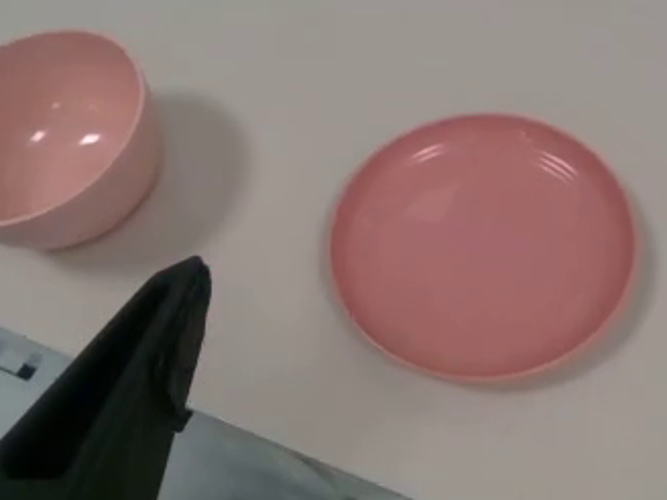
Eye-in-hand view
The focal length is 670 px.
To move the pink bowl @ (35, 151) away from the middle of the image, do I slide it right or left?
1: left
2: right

1

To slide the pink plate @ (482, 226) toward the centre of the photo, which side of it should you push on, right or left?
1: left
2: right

2

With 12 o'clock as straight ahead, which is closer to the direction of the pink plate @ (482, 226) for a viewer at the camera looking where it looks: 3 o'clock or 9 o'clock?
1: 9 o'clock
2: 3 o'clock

2

